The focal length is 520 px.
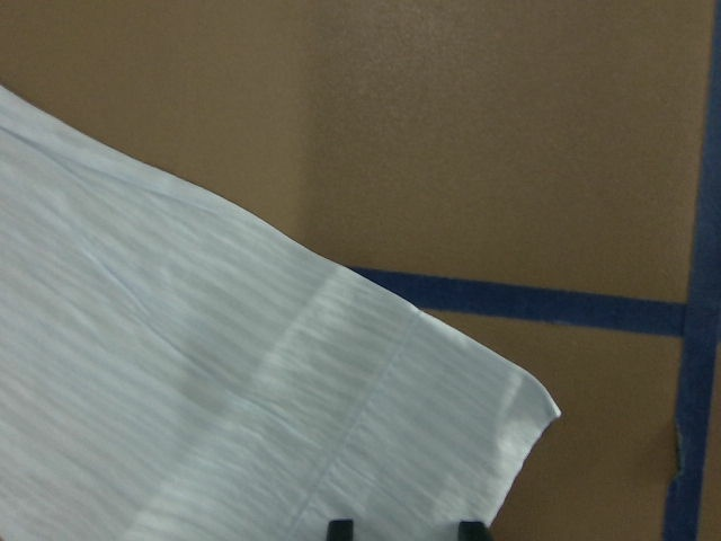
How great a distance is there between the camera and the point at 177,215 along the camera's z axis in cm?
15.9

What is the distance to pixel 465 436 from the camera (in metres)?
0.152

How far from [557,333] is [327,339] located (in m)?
0.068

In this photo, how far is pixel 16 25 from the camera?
0.533 feet

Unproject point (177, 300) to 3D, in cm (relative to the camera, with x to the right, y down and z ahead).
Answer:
(-5.6, 1.0, 15.8)

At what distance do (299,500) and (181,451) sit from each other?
0.038 m

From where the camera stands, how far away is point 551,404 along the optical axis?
151 millimetres

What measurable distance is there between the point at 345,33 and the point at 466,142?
50 mm

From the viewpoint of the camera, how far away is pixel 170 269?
0.158 metres

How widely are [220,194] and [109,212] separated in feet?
0.113

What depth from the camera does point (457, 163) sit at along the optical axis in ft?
0.515

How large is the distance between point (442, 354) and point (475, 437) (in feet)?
0.085

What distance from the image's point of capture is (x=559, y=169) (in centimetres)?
15.6

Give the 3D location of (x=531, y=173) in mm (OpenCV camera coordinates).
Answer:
(51, -29, 156)

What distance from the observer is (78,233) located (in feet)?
0.522

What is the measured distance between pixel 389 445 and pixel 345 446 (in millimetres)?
13

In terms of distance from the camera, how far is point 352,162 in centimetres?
15.8

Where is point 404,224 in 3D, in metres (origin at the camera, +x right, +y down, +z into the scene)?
(0.013, -0.013, 0.157)
